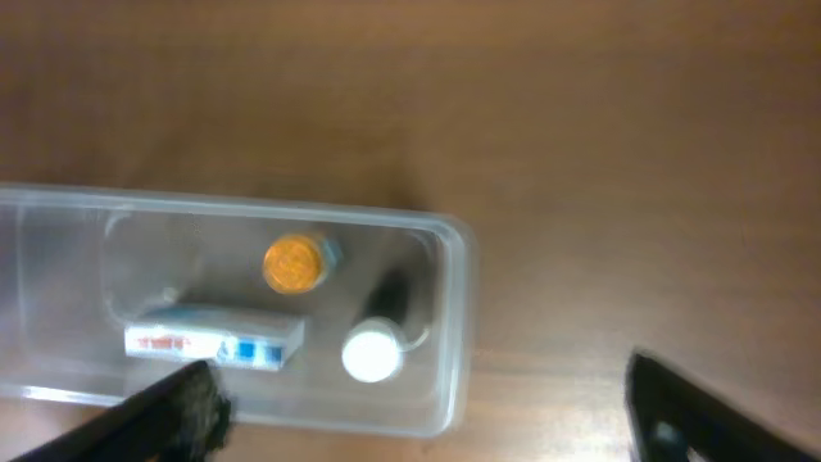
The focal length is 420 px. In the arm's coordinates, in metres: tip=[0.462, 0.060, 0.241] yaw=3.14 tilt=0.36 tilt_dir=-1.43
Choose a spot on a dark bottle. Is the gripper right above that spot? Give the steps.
Dark bottle: at (372, 353)
Where the gripper would land: (424, 251)
Gap right in the picture ≈ -0.026 m
Gap up in the picture ≈ -0.043 m
Picture right, in the arm's axes = (cos(yaw), sin(yaw)) = (cos(3.14), sin(3.14)) = (-1.000, 0.002)
Picture up, in the arm's axes = (-sin(yaw), cos(yaw)) = (-0.002, -1.000)
Move = gap right * picture right + gap up * picture up = -0.026 * (-1.000, 0.002) + (-0.043) * (-0.002, -1.000) = (0.026, 0.043) m
Target = tip + move = (0.462, 0.060) + (0.026, 0.043) = (0.488, 0.103) m
Distance to move = sqrt(0.026^2 + 0.043^2) = 0.050 m
Lined up (within 0.02 m)? 0.050 >= 0.02, so no
